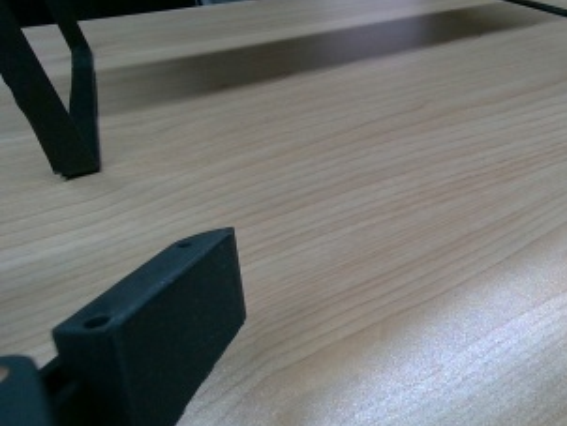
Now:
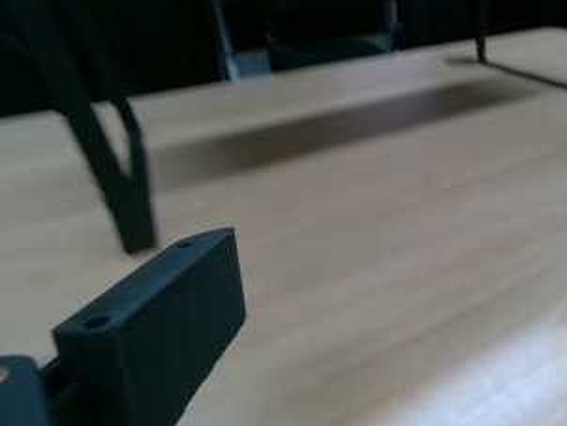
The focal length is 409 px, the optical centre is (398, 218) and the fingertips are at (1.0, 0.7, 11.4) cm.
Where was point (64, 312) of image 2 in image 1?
out of view
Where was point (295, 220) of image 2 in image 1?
[266, 144]
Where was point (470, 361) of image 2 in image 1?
[467, 292]
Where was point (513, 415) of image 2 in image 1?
[518, 352]
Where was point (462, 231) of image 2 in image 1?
[458, 157]
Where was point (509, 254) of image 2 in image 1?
[512, 179]
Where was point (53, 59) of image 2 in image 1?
out of view
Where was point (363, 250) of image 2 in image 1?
[344, 176]
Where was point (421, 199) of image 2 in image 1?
[412, 125]
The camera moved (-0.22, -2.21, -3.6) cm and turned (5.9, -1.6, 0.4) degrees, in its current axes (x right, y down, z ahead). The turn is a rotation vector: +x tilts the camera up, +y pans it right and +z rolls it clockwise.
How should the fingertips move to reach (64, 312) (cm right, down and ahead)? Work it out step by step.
In image 1: out of view, so can't triangulate
Estimated depth ≈ 22.9 cm
Right of the camera ≈ -18.9 cm
Down from the camera ≈ 5.3 cm
From the fingertips = (right, down, depth) - fingertips = (-18.9, 5.3, 22.9) - (1.0, 0.7, 11.4) = (-19.9, 4.6, 11.5) cm
Would closing now pinch that exact spot? no
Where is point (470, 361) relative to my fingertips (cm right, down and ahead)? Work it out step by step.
In image 1: (467, 292)
Lens distortion: small
With the camera's turn undone = (467, 292) rotated by (-5.9, 1.6, -0.4) degrees = (481, 336)
Disparity in y = 336 - 361 = -25 px
Pixels from centre = 336 - 218 = 118 px
Depth = (focal length * move down - pixels from centre * move ahead) / disparity = (409 * (-2.21) - 118 * (-3.6)) / (-25) = (-903.89 - (-424.8)) / (-25) = -479.09 / (-25) = 19.2 cm
Right of the camera = (x - centre x) * depth / focal length = (470 - 398) * 19.2 / 409 = 3.4 cm
Down from the camera = (y - centre y) * depth / focal length = (361 - 218) * 19.2 / 409 = 6.7 cm
From the fingertips = (right, down, depth) - fingertips = (3.4, 6.7, 19.2) - (1.0, 0.7, 11.4) = (2.4, 6.0, 7.8) cm
Would closing now pinch that exact spot? no
